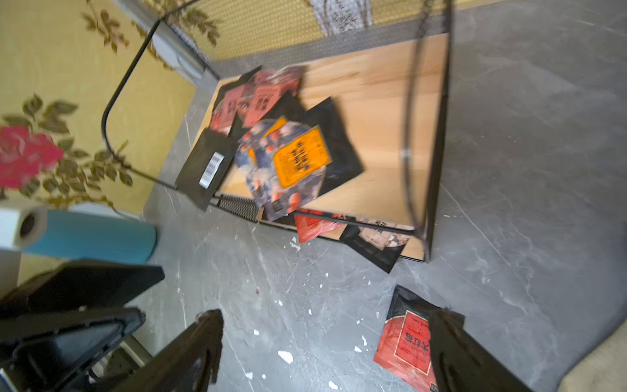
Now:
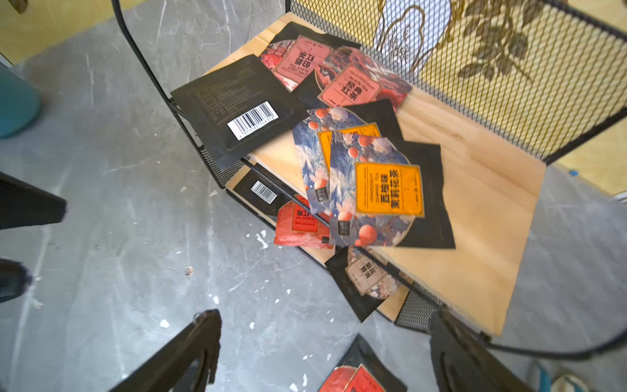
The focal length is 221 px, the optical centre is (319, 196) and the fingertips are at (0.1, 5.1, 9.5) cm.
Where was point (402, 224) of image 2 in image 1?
[316, 178]
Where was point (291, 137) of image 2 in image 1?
[235, 165]
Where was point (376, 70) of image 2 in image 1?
[275, 75]
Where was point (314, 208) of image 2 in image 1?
[260, 203]
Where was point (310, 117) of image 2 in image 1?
[241, 143]
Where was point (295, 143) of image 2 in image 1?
[238, 167]
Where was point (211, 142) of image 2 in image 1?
[196, 199]
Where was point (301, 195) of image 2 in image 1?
[251, 199]
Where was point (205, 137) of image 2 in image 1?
[193, 199]
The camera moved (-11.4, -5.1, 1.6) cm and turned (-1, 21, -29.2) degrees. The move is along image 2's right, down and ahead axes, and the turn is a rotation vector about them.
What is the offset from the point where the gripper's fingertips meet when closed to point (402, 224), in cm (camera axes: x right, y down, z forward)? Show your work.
Same point in image 1: (316, 178)
Lens distortion: small
Without the rotation = (316, 178) rotated by (1, -21, 29.2) degrees = (246, 152)
Shift in x = 246 - 402 = -156 px
Pixels from centre = 246 - 319 = -73 px
Depth = (focal length · move right - pixels from centre · move ahead) / shift = (221 · (-11.4) - (-73) · 1.6) / (-156) = (-2519.4 - (-116.8)) / (-156) = -2402.6 / (-156) = 15.4 cm
Right of the camera ≈ 5.7 cm
Down from the camera ≈ 1.8 cm
From the fingertips = (right, down, depth) - fingertips = (5.7, 1.8, 15.4) - (0.1, 5.1, 9.5) = (5.6, -3.3, 5.9) cm
Is that point where the fingertips would close? no
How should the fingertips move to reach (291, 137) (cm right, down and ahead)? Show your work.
Same point in image 1: (235, 165)
Lens distortion: small
Without the rotation = (235, 165) rotated by (1, -21, 29.2) degrees = (162, 85)
Shift in x = 162 - 291 = -129 px
Pixels from centre = 162 - 319 = -157 px
Depth = (focal length · move right - pixels from centre · move ahead) / shift = (221 · (-11.4) - (-157) · 1.6) / (-129) = (-2519.4 - (-251.2)) / (-129) = -2268.2 / (-129) = 17.6 cm
Right of the camera ≈ -2.3 cm
Down from the camera ≈ -4.5 cm
From the fingertips = (right, down, depth) - fingertips = (-2.3, -4.5, 17.6) - (0.1, 5.1, 9.5) = (-2.4, -9.6, 8.1) cm
Is that point where the fingertips would close? no
